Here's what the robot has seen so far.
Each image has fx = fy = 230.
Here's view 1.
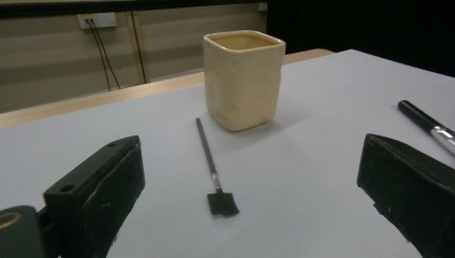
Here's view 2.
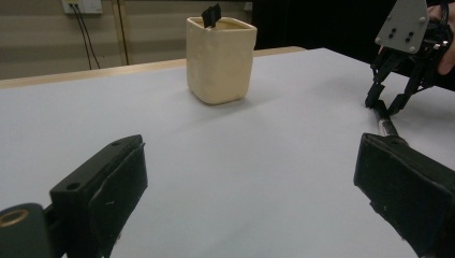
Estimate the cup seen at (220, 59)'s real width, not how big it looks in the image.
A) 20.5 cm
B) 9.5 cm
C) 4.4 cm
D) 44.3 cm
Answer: B)
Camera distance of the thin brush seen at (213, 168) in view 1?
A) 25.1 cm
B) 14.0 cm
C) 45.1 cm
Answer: A)
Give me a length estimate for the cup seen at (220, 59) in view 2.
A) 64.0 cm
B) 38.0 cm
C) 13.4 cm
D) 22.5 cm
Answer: C)
